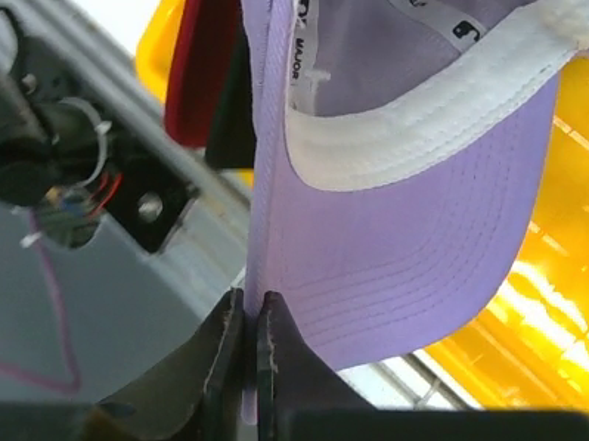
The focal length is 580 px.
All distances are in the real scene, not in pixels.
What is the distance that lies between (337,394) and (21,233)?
0.48 m

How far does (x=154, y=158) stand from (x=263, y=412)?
1.192ft

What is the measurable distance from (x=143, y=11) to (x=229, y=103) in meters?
0.20

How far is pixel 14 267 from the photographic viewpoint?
1.679 feet

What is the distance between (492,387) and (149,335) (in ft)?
0.87

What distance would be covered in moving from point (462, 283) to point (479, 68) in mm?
78

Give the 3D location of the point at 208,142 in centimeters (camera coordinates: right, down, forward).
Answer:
(-3.9, -3.6, 26.4)

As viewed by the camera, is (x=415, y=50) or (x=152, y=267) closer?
(x=415, y=50)

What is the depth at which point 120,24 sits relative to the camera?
0.41 meters

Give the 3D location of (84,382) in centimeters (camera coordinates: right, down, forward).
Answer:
(-18.3, 14.2, 49.4)

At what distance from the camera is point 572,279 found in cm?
31.0

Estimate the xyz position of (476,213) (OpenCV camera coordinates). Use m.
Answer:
(0.066, -0.003, 0.214)

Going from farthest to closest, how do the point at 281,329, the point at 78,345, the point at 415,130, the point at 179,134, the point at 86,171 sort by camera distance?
the point at 78,345 → the point at 86,171 → the point at 179,134 → the point at 415,130 → the point at 281,329

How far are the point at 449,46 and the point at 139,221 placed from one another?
0.965 feet

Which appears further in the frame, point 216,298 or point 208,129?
point 216,298

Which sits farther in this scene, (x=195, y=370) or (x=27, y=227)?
(x=27, y=227)

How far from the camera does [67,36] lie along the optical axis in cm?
44.1

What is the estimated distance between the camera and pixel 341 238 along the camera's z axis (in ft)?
0.63

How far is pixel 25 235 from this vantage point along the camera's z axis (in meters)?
0.50

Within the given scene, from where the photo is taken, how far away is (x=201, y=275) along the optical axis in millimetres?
420

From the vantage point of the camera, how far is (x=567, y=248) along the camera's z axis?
12.15 inches

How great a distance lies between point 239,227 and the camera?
399 millimetres

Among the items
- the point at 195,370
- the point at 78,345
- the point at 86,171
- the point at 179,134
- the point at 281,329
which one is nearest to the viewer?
the point at 195,370
